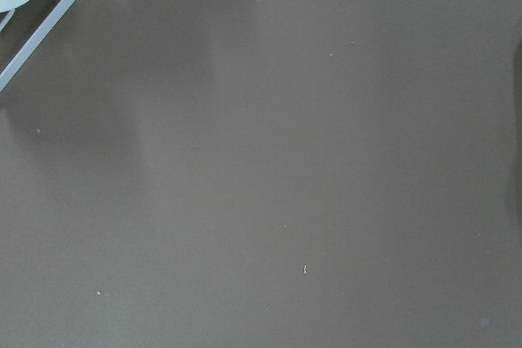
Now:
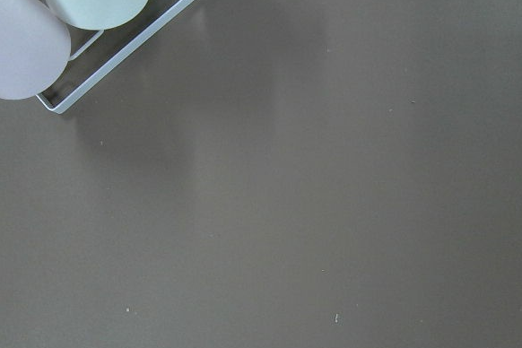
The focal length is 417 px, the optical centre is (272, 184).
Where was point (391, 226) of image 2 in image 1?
[346, 172]
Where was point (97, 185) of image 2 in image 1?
[42, 174]
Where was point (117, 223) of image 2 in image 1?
[71, 210]
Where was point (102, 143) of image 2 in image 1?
[38, 130]
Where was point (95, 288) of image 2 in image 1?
[61, 277]
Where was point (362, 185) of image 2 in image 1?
[312, 135]
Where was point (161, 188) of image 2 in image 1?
[109, 168]
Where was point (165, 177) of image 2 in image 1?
[111, 156]
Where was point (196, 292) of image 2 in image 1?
[163, 266]
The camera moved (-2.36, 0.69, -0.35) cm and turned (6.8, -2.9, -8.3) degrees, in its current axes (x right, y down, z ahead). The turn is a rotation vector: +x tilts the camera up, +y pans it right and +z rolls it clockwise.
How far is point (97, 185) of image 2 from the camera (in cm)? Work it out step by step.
Match in image 1: (42, 174)
Lens distortion: small
Without the rotation = (42, 174) rotated by (-6.8, 2.9, 8.3) degrees = (69, 192)
Shift in x = 69 - 97 = -28 px
Pixels from centre = 69 - 272 = -203 px
Depth = (focal length * move right - pixels from centre * move ahead) / shift = (417 * (-2.36) - (-203) * (-0.35)) / (-28) = (-984.12 - 71.05) / (-28) = -1055.17 / (-28) = 37.7 cm
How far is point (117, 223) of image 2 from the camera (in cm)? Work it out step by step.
Match in image 1: (71, 210)
Lens distortion: small
Without the rotation = (71, 210) rotated by (-6.8, 2.9, 8.3) degrees = (89, 231)
Shift in x = 89 - 117 = -28 px
Pixels from centre = 89 - 272 = -183 px
Depth = (focal length * move right - pixels from centre * move ahead) / shift = (417 * (-2.36) - (-183) * (-0.35)) / (-28) = (-984.12 - 64.05) / (-28) = -1048.17 / (-28) = 37.4 cm
